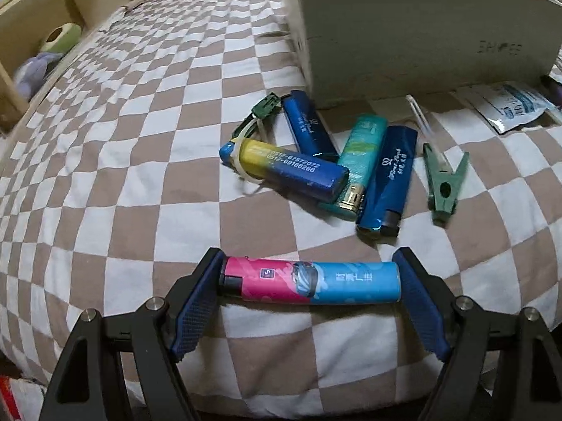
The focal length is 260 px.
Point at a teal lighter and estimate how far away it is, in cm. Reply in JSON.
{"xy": [358, 165], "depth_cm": 14.3}
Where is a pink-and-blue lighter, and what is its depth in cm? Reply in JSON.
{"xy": [310, 282], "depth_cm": 9.7}
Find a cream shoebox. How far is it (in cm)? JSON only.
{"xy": [414, 36], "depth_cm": 14.9}
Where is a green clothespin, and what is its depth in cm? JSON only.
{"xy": [443, 186], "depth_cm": 12.8}
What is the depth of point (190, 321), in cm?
7.0
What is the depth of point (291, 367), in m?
0.09
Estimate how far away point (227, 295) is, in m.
0.10
